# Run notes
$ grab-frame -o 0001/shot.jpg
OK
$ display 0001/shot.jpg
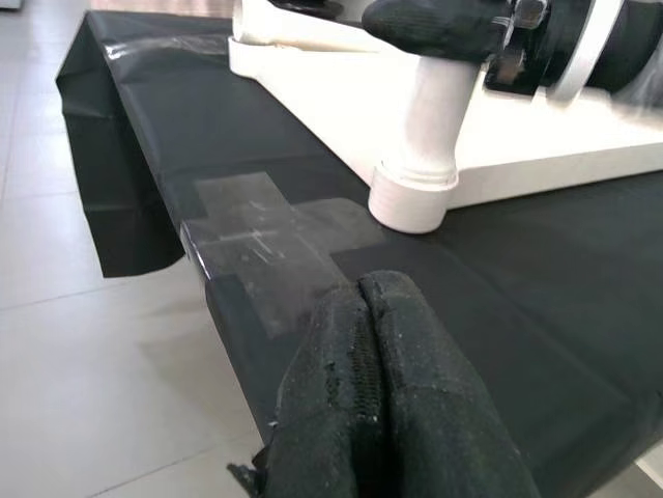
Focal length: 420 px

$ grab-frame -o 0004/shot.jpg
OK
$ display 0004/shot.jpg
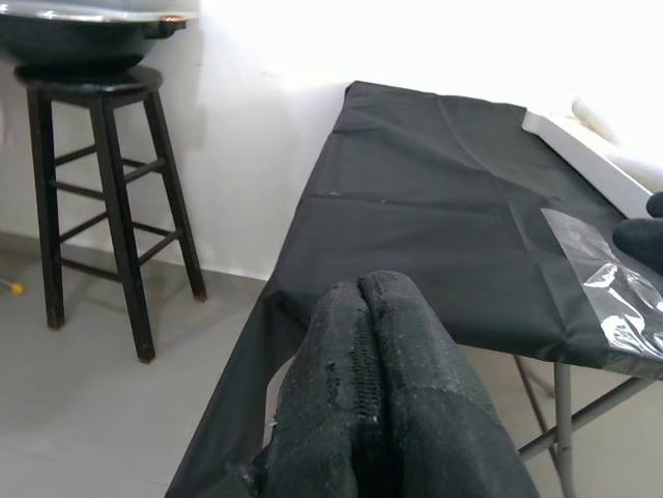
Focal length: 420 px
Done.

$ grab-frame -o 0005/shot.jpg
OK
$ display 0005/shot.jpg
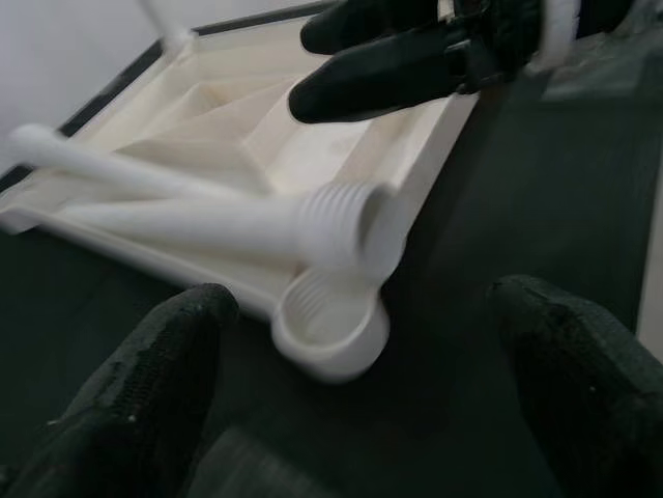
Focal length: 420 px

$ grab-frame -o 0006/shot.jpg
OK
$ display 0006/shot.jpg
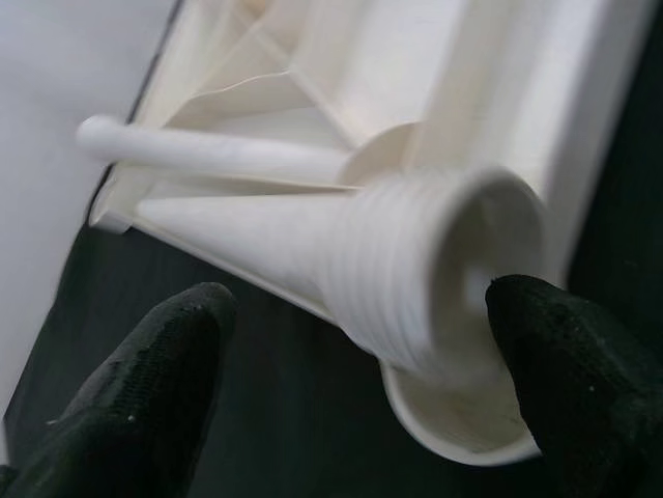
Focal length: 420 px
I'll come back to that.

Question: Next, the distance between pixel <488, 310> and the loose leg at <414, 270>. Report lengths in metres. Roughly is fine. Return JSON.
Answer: {"result_m": 0.02}

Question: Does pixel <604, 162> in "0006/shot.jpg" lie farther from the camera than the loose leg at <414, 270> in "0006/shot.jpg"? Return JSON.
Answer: {"result": true}

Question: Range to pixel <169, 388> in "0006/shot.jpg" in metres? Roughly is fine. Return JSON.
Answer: {"result_m": 0.06}

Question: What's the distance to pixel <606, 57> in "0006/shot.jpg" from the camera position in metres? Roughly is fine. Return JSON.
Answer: {"result_m": 0.13}

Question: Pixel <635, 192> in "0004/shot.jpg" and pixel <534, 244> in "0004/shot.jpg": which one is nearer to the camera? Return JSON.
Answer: {"result": "pixel <534, 244> in \"0004/shot.jpg\""}

